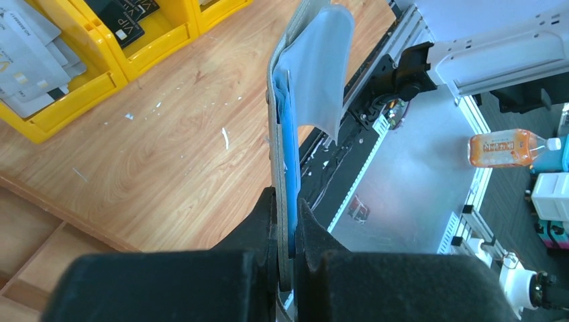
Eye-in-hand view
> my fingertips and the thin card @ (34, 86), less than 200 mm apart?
No.
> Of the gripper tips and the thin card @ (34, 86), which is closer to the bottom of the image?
The gripper tips.
